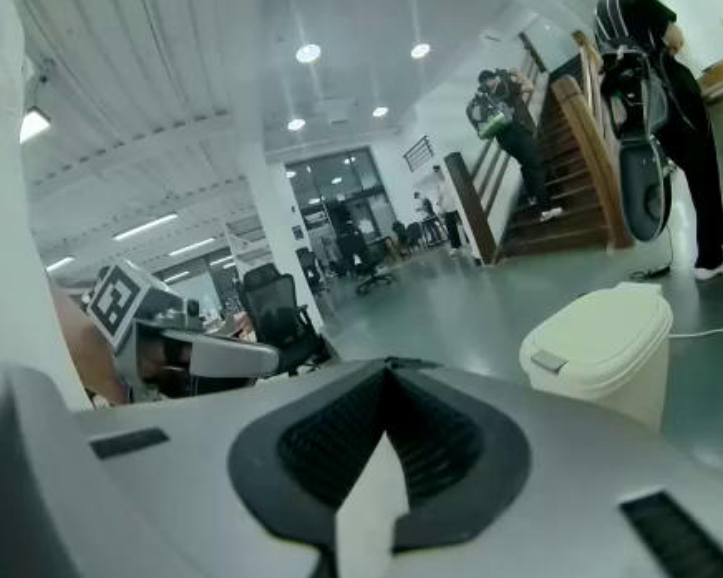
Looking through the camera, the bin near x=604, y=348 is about thirty-one centimetres away.
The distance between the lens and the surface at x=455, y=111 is two hundred sixty-two centimetres.
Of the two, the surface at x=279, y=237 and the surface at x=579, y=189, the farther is the surface at x=279, y=237.
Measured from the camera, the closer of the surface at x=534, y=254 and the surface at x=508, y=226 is the surface at x=534, y=254.
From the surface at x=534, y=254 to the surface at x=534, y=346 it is two hundred thirty-six centimetres.
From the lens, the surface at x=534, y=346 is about forty-four centimetres away.
